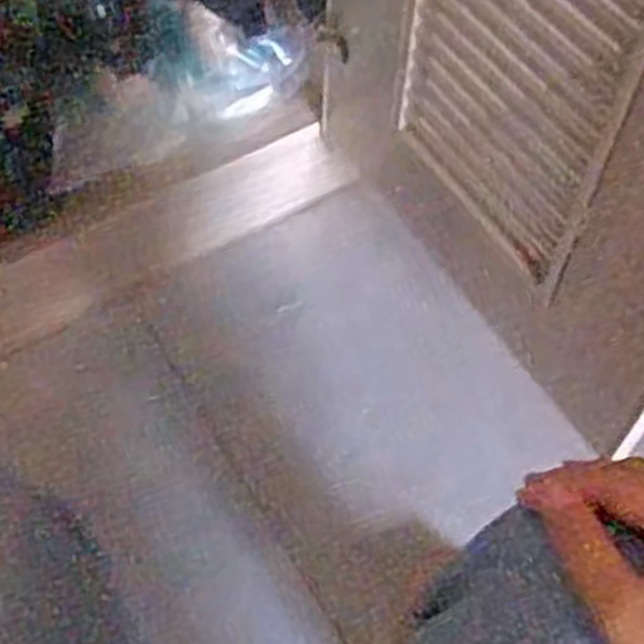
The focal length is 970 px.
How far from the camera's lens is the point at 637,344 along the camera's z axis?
646 millimetres

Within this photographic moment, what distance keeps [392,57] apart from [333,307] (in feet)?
0.813

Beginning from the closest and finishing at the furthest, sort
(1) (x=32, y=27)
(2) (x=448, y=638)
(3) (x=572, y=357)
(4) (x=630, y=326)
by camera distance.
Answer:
(2) (x=448, y=638) < (4) (x=630, y=326) < (3) (x=572, y=357) < (1) (x=32, y=27)

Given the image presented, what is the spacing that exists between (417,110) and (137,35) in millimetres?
261

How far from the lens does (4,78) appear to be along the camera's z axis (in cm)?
81.3

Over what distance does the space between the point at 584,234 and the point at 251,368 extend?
375mm

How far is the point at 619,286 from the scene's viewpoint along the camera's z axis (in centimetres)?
63.6

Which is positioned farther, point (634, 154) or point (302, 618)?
point (302, 618)

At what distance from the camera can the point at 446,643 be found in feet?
1.306

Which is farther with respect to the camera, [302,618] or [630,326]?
[302,618]

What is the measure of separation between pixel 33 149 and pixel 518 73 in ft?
1.425

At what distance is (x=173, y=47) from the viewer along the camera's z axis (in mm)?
843

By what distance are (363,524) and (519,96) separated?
381mm

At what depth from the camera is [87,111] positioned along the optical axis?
0.846 m

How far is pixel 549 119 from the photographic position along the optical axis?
0.629 metres

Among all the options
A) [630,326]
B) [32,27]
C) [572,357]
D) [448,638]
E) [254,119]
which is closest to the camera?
[448,638]

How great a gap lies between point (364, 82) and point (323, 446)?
31.8 cm

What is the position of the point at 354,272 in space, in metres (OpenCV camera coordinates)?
(0.030, -0.047, 0.917)

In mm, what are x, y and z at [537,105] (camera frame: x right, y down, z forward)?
(137, -139, 633)

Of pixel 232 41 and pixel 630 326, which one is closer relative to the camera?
pixel 630 326

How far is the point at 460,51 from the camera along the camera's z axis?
67.4 centimetres

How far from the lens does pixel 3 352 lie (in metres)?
0.862

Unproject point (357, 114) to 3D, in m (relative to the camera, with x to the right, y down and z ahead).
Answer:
(0.031, -0.183, 0.856)
